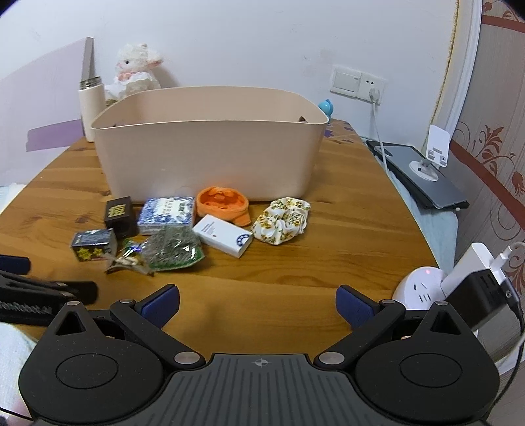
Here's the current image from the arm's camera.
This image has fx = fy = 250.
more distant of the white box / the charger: The white box
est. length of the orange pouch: 64 millimeters
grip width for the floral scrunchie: 57 millimeters
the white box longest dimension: 63 millimeters
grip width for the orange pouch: 39 millimeters
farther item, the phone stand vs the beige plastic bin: The phone stand
